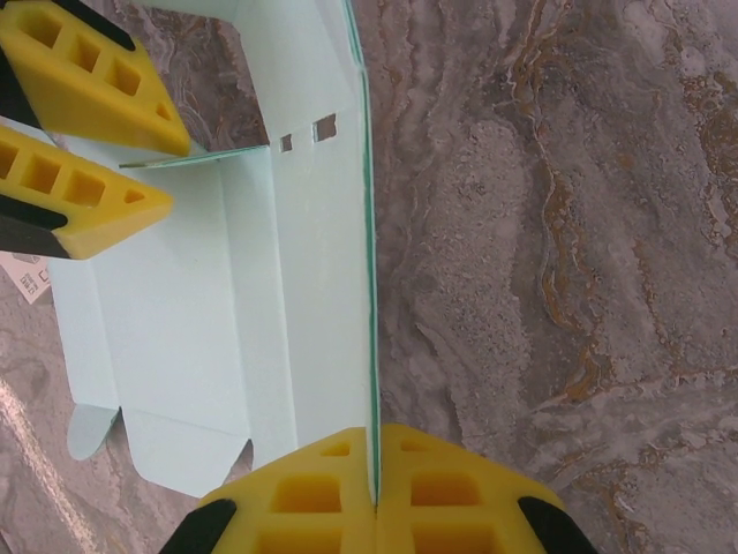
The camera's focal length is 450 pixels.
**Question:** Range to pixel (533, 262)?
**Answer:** Close to 25.3 centimeters.

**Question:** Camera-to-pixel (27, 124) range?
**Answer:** Roughly 17.2 centimeters from the viewpoint.

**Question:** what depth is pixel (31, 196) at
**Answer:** Somewhere near 13.1 centimeters.

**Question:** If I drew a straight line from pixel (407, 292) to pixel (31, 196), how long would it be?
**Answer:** It comes to 18.2 centimeters.

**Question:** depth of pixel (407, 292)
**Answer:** Maybe 26.3 centimeters.

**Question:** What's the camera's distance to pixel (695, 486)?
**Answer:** Somewhere near 23.3 centimeters.

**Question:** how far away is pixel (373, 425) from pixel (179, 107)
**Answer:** roughly 28.4 centimeters

